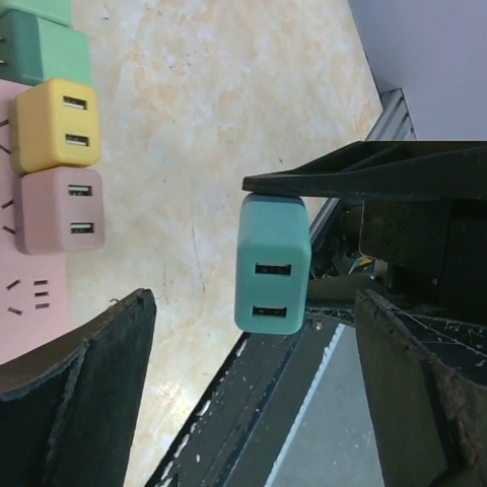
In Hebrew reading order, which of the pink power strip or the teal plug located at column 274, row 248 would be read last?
the pink power strip

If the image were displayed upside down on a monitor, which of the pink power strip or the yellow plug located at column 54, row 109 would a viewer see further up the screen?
the pink power strip

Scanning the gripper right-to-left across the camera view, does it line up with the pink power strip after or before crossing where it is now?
after

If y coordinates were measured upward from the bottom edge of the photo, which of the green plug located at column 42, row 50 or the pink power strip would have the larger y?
the green plug

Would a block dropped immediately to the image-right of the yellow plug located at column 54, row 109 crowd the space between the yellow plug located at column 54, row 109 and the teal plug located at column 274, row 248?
yes

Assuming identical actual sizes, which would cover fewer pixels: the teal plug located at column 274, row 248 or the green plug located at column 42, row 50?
the green plug

